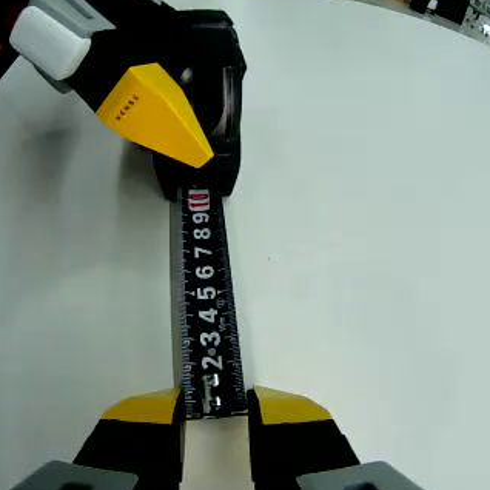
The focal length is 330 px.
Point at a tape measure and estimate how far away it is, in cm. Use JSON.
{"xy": [213, 382], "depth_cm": 11.4}
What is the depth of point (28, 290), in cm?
14.8
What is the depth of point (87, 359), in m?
0.132
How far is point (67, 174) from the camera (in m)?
0.190
